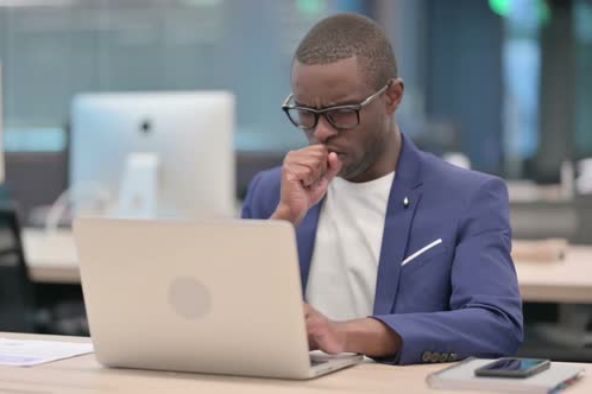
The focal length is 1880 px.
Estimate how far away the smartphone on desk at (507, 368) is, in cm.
272.9
